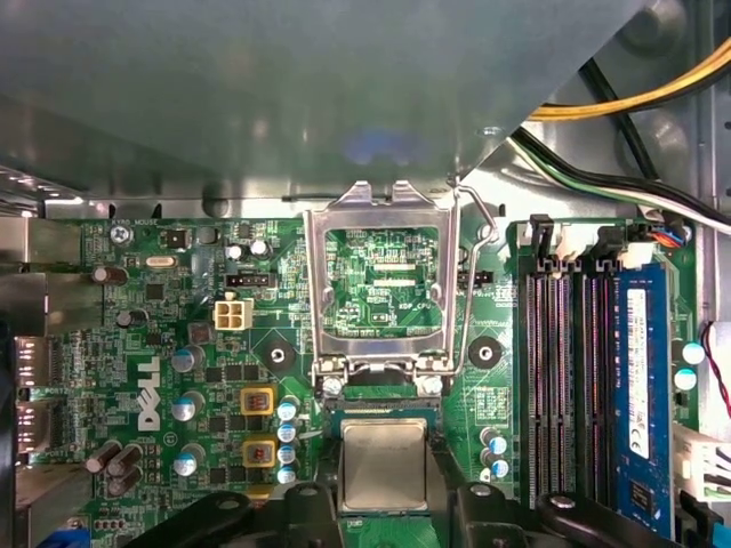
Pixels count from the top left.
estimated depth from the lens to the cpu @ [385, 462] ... 0.16 m
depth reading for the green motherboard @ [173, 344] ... 0.16 m
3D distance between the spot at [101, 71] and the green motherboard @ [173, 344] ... 0.11 m
